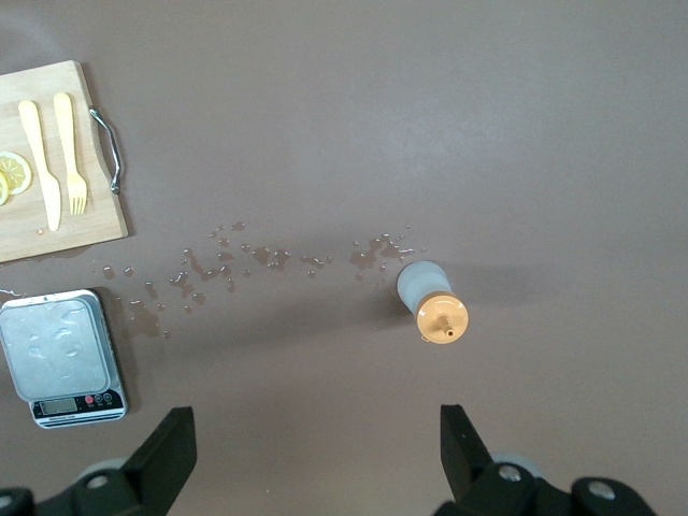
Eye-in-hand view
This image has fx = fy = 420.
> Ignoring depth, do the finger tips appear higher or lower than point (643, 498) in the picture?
In the picture, the finger tips appear higher than point (643, 498).
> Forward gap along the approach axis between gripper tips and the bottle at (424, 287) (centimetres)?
32.2 centimetres more.
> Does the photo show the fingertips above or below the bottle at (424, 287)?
In the photo, the fingertips are below the bottle at (424, 287).
